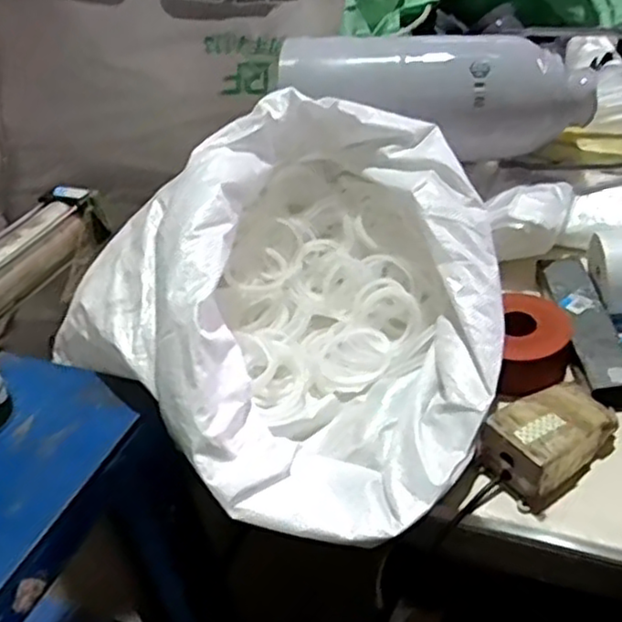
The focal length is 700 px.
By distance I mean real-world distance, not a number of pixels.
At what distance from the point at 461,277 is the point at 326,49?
342 mm

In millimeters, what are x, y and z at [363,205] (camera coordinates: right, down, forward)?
(58, -116, 768)

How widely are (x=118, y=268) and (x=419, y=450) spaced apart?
315 mm

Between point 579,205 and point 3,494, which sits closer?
point 3,494

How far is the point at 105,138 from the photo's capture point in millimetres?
904

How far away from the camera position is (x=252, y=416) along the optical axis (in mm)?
579

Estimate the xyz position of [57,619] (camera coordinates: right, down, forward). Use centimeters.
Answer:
(-33.5, 40.8, 100.2)

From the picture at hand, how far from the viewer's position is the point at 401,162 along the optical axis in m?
0.682

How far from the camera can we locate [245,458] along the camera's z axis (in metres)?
0.559

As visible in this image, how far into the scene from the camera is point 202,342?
21.58 inches

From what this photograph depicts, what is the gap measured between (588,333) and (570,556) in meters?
0.211

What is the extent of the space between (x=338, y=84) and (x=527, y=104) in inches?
8.72

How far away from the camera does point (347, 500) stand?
1.837ft

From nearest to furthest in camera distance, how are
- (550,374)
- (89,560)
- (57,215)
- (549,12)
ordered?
(550,374) < (57,215) < (89,560) < (549,12)

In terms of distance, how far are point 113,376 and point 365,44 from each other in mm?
450

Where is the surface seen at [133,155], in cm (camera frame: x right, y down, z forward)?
(-23.0, -20.4, 92.5)

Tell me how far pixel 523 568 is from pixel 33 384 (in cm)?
45.1

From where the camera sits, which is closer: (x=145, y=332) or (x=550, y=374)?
(x=145, y=332)

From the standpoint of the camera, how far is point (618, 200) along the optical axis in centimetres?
76.7

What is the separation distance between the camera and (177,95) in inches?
35.37

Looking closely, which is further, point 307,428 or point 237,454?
point 307,428

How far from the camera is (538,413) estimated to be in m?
0.572

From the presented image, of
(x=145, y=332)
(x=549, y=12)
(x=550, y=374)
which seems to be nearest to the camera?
(x=145, y=332)
